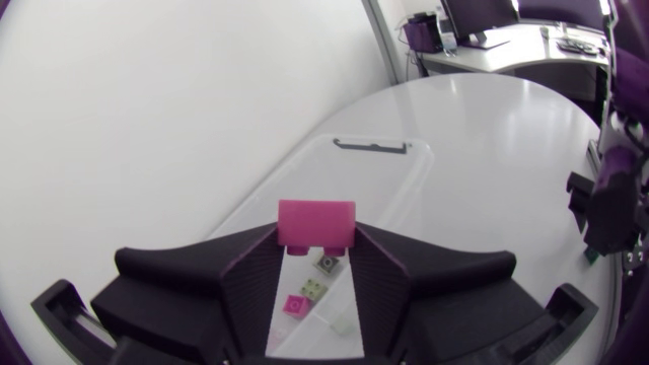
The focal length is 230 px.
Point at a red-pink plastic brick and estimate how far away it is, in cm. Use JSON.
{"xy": [316, 222], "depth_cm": 8.8}
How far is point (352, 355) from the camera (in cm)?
22.3
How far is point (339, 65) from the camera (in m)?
0.98
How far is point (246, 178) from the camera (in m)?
0.68
